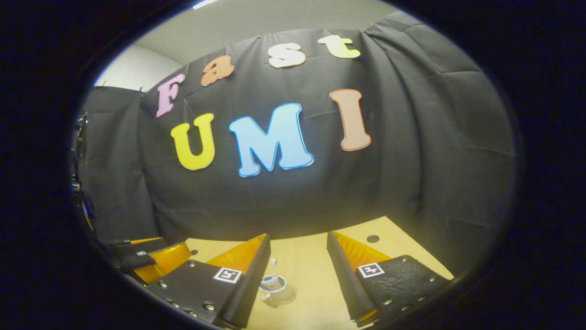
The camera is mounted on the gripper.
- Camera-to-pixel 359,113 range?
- 65.8 cm.
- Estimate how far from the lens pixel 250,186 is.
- 68.8 cm.
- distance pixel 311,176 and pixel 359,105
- 47.7 cm.
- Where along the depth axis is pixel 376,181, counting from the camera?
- 68.2 cm.
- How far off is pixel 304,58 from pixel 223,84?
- 48.9 cm.
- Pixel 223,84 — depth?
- 65.7 cm.
